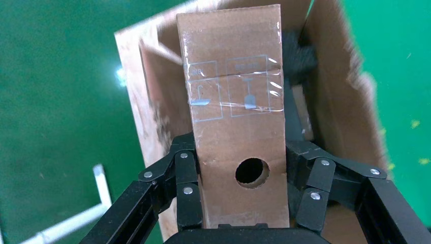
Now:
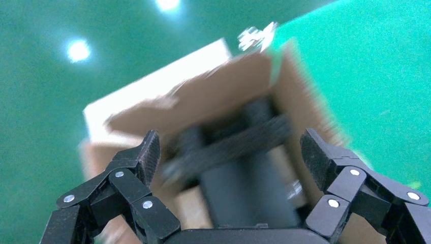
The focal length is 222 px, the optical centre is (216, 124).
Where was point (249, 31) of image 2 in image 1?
out of view
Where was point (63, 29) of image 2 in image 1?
out of view
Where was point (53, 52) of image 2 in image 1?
out of view
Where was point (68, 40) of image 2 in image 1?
out of view
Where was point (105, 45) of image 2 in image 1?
out of view
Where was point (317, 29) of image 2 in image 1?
out of view
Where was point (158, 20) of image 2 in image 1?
out of view
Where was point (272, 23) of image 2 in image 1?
out of view
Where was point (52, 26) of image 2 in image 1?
out of view
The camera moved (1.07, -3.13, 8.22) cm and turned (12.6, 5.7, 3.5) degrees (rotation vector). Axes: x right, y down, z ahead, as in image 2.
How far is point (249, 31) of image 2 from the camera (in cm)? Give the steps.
Same point in image 1: out of view, so can't triangulate
Depth by eye: about 46.5 cm
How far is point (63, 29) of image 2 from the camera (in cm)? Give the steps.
Same point in image 1: out of view, so can't triangulate
Depth by eye: about 53.9 cm
